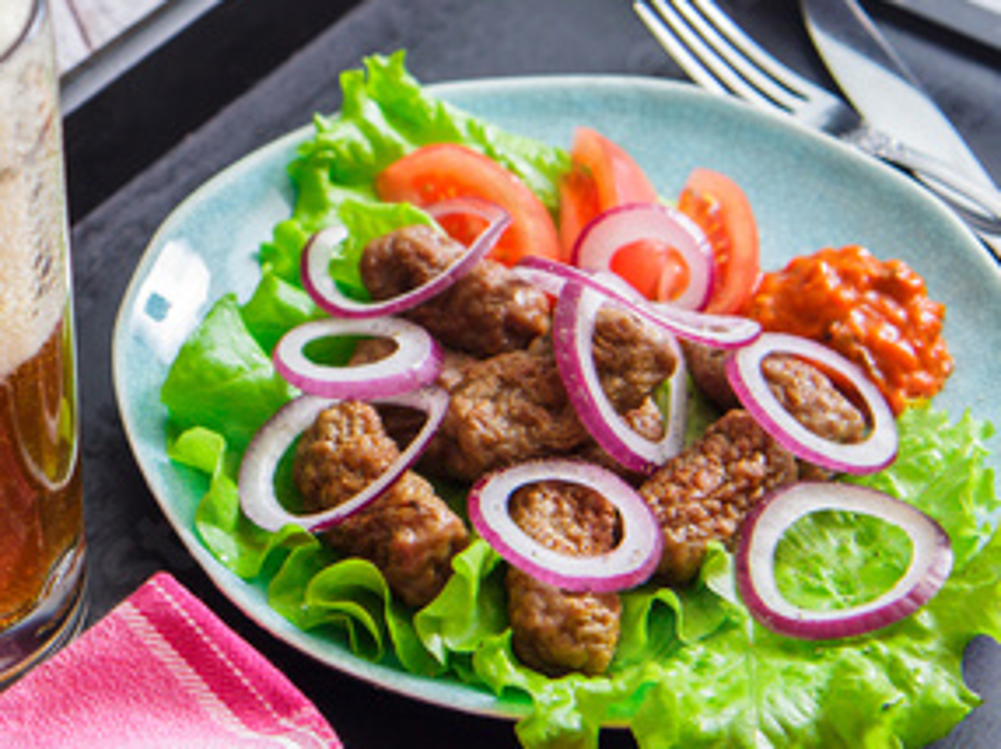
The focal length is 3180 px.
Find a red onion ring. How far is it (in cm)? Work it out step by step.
Position in the image: (645, 306)
Endpoints: (516, 264), (754, 341)
Size in the image = sqrt((754 - 516)**2 + (341 - 264)**2) = 250 px
Physical size ~ 5.9 cm
Depth = focal length * physical size / size in the image = 3180 * 5.9 / 250 = 75.0 cm
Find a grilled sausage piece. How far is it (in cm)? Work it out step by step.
Position in the image: (386, 519)
Endpoints: (316, 421), (442, 586)
Size in the image = sqrt((442 - 316)**2 + (586 - 421)**2) = 208 px
Physical size ~ 4.7 cm
Depth = focal length * physical size / size in the image = 3180 * 4.7 / 208 = 71.9 cm
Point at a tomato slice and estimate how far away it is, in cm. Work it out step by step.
Position in the image: (474, 180)
Endpoints: (397, 159), (558, 236)
Size in the image = sqrt((558 - 397)**2 + (236 - 159)**2) = 178 px
Physical size ~ 4.5 cm
Depth = focal length * physical size / size in the image = 3180 * 4.5 / 178 = 80.4 cm
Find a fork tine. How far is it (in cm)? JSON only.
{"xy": [705, 50], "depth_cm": 86.8}
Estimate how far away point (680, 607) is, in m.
0.714
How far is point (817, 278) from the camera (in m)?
0.770
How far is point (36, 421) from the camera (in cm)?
67.2
